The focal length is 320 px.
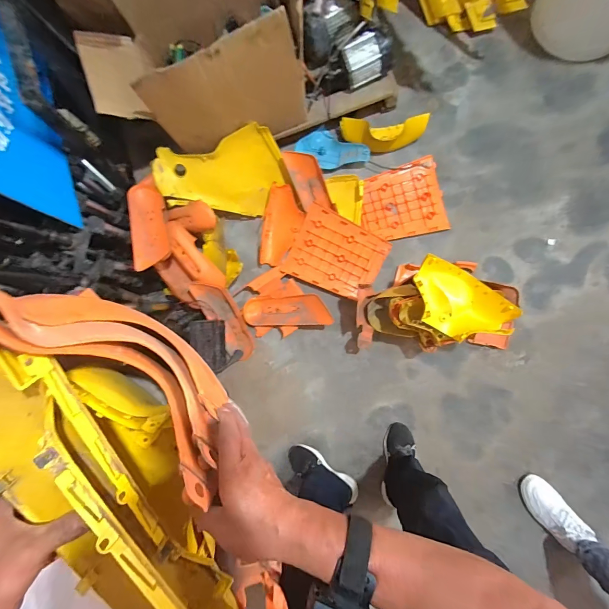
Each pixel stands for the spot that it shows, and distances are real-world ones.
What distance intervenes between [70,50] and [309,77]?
72.0 cm

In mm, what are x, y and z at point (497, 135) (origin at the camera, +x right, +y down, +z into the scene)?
(647, -568, 1076)

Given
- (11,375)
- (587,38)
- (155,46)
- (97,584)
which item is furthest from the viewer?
(587,38)

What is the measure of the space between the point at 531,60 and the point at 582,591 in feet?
5.816

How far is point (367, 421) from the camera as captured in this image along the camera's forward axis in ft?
3.648

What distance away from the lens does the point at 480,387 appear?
1096 mm

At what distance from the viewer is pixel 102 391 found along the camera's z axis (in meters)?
0.368

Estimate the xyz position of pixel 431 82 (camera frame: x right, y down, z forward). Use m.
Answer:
(0.457, -0.800, 1.153)

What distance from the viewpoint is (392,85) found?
110.5 centimetres

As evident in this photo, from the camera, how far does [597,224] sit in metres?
1.059

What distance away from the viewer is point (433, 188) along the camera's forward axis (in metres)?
1.133

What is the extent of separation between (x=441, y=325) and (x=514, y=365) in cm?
41.0

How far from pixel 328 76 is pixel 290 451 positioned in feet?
4.260

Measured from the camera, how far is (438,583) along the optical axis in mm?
268

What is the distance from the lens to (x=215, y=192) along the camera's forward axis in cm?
114.8

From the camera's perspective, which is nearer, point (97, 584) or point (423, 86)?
point (97, 584)

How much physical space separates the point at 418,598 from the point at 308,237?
100.7 cm

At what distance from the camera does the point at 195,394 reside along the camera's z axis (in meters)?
0.380

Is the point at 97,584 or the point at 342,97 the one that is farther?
the point at 342,97

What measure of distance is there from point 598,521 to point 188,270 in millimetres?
1554

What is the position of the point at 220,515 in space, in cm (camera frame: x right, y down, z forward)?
(-8.5, 21.4, 32.5)

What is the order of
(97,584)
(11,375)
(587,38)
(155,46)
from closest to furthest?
1. (11,375)
2. (97,584)
3. (155,46)
4. (587,38)
